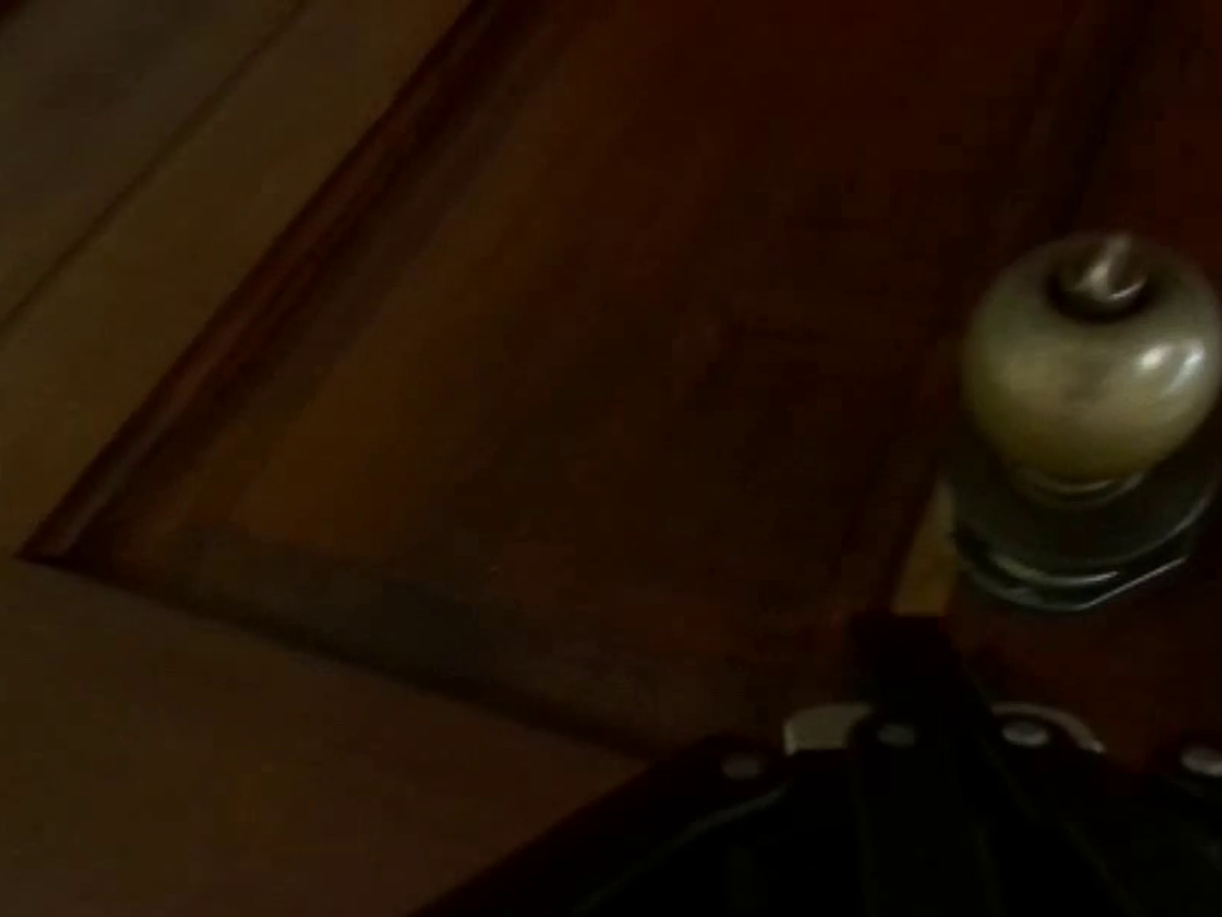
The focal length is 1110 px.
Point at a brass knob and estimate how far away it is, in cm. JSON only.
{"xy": [1095, 337], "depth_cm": 21.7}
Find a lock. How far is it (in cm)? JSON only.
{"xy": [1082, 473], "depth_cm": 23.8}
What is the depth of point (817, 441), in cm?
33.5
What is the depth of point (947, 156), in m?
0.393
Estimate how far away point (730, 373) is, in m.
0.360
